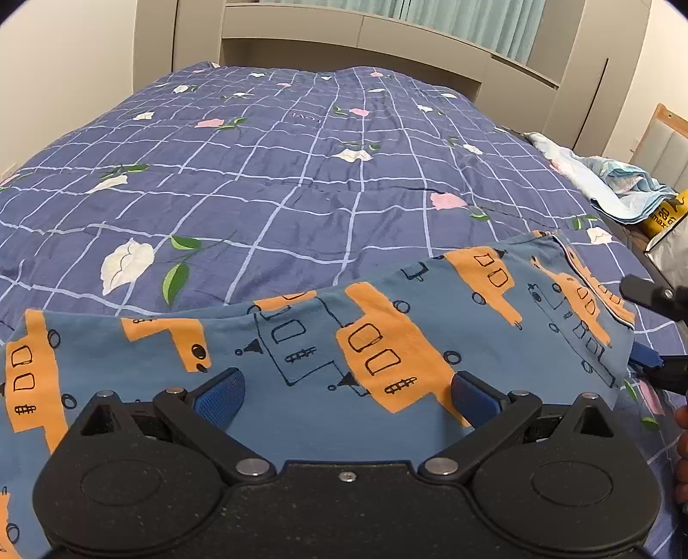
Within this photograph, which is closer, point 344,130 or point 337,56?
point 344,130

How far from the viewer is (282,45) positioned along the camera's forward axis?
1293 millimetres

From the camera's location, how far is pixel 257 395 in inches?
5.55

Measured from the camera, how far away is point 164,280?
0.589 ft

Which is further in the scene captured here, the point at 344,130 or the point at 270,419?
the point at 344,130

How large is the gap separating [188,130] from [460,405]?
1.503ft

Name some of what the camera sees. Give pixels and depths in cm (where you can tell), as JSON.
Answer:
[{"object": "beige headboard", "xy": [387, 38], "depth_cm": 117.5}, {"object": "purple checked quilt", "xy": [280, 171], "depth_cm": 31.6}, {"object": "yellow packet", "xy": [664, 214]}]

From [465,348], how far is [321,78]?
1003 millimetres

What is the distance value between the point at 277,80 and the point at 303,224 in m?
0.731

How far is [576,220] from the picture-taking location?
0.354 metres

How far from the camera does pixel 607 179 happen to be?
2.445 feet

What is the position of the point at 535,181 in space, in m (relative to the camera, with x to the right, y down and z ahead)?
(0.296, -0.183, 0.425)

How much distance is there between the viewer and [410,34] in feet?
3.766

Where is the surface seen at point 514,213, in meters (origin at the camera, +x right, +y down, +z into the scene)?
(0.193, -0.097, 0.330)

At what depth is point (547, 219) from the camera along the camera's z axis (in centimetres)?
34.8

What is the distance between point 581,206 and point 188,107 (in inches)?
26.77

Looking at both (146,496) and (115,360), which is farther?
(115,360)

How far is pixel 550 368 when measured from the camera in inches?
6.58
